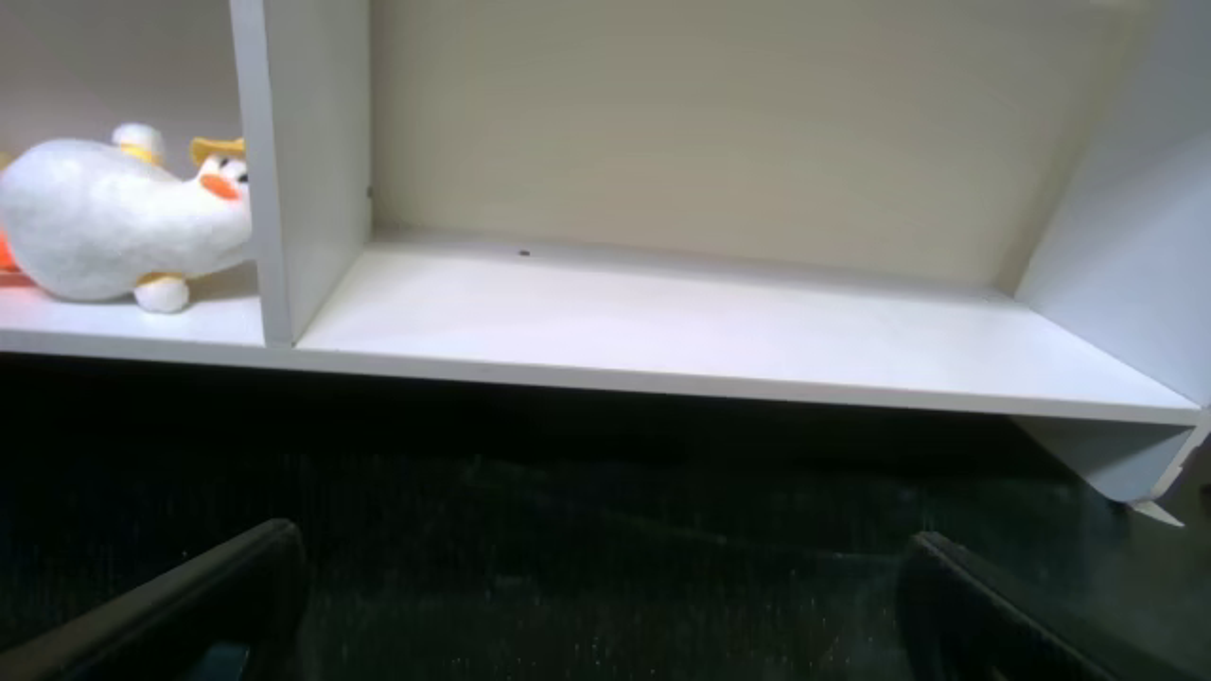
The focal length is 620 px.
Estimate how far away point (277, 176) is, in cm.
26.4
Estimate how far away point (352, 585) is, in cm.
29.0
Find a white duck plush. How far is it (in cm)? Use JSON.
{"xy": [120, 229], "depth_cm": 28.8}
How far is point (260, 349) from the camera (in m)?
0.29
